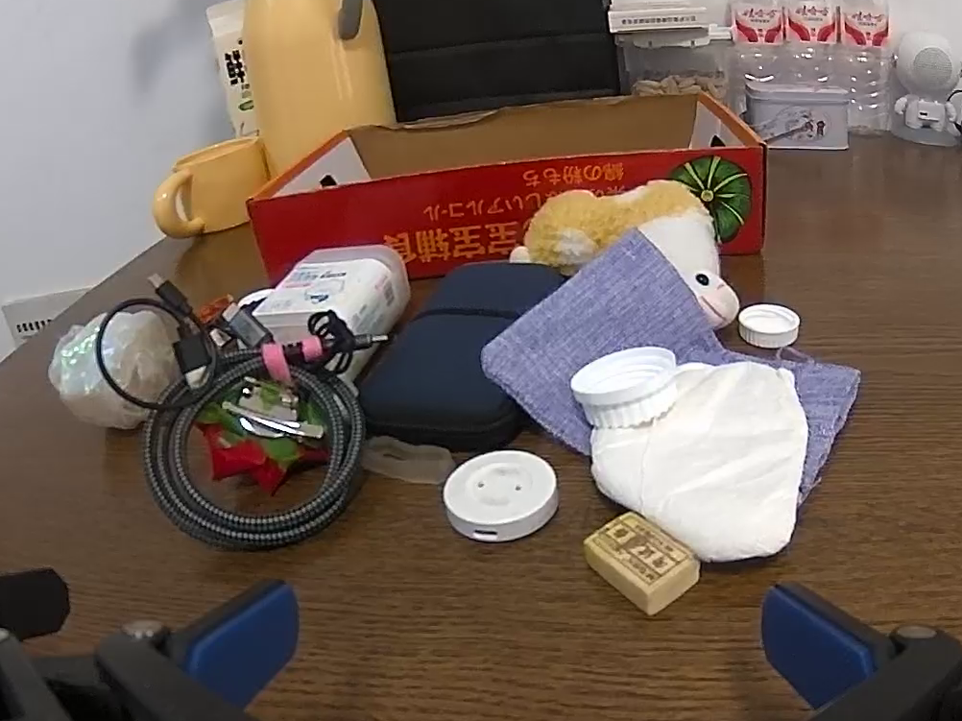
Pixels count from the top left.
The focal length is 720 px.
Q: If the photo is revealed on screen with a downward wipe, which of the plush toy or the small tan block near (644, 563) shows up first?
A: the plush toy
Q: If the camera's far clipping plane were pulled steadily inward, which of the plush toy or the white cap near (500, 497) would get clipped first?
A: the plush toy
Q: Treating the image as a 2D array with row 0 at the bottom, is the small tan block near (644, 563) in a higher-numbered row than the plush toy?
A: no
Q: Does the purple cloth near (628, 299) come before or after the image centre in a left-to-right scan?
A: after
